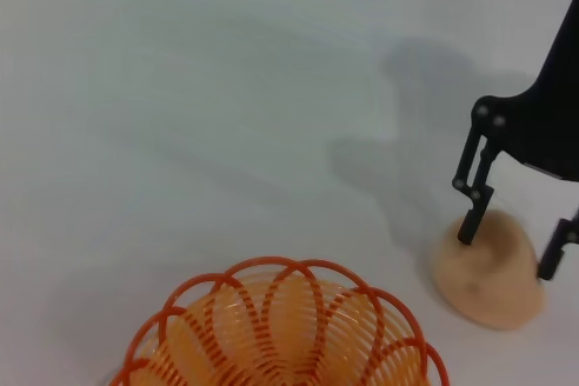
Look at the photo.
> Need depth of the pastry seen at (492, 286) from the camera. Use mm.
About 391 millimetres from the camera.
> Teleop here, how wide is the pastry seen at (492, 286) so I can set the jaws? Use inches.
2 inches
